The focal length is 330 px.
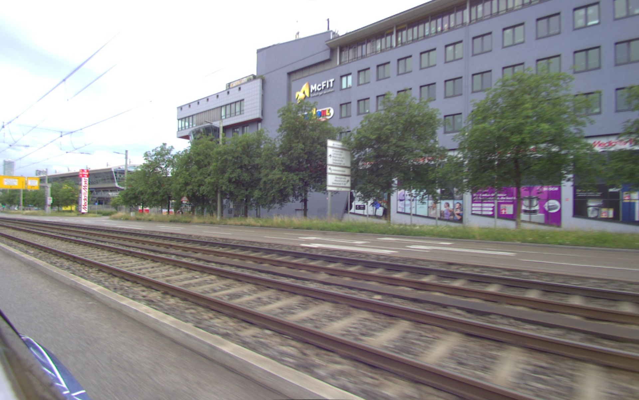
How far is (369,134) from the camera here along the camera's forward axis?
24.3 m

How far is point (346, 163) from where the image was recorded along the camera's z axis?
25637mm

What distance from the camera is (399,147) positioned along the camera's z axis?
23.6m

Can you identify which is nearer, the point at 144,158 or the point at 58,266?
the point at 58,266

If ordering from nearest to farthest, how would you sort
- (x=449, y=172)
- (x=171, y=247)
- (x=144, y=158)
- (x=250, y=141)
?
(x=171, y=247) → (x=449, y=172) → (x=250, y=141) → (x=144, y=158)

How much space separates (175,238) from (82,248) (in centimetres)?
372

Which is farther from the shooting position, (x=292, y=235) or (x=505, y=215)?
(x=505, y=215)

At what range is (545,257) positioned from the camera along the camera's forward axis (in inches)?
437

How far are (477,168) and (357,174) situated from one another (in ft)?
34.6

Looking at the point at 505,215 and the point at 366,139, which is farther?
the point at 505,215

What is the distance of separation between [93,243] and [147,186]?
1363 inches

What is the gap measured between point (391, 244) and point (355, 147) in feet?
37.5

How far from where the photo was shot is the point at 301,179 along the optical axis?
28969mm

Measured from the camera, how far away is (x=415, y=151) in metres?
22.3

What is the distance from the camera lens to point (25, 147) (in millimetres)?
23527

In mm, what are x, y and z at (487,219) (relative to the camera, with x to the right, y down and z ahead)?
(16270, 1926, 31282)

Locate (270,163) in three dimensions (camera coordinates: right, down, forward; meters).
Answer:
(-3.93, -3.03, 29.54)

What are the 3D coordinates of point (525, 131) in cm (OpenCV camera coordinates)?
(1150, -358, 1814)

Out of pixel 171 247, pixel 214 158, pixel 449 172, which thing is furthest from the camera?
pixel 214 158

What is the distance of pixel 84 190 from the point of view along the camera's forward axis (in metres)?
71.3

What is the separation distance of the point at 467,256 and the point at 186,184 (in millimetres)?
36422

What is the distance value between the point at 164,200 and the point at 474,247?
131 feet

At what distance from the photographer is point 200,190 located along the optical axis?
116 feet
